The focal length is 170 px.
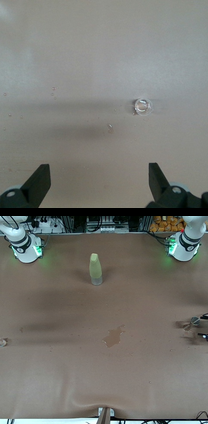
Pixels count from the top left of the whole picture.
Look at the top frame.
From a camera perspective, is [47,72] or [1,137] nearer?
[47,72]

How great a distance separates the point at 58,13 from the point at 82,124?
14.22 inches

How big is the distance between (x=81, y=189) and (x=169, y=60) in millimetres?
523

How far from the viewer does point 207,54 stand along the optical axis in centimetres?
49.5

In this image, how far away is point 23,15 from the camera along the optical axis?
0.545 metres

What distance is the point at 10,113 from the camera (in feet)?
1.919

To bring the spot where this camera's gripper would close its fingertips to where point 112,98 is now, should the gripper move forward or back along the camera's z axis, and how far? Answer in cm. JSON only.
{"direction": "forward", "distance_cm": 37.7}

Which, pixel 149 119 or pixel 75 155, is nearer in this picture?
pixel 149 119

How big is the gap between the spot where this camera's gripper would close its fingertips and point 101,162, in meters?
0.425

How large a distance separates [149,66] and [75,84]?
0.242 m

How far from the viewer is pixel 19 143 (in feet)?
1.945

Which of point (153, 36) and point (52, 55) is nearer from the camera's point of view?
point (153, 36)

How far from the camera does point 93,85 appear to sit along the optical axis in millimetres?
543

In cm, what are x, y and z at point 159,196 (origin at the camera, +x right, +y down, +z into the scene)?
(4.0, 6.7, 11.8)

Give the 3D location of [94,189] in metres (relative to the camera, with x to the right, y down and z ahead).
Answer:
(-0.034, 0.297, 0.579)

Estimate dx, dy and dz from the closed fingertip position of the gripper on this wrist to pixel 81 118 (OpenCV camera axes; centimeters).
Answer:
(-6.9, -1.4, 39.5)

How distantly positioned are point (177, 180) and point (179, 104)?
10.01 inches

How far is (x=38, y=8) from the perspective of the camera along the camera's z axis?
1.763 feet

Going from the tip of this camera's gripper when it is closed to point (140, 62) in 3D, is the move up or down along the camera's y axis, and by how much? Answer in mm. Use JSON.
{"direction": "up", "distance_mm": 191}

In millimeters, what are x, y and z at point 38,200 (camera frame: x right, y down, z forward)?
(-49, 72, 125)

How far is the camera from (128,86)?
1.742 ft

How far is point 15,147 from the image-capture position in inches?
23.46

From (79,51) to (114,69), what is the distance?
125 mm

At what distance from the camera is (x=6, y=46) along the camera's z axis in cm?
56.1

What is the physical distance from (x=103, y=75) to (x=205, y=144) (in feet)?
1.296
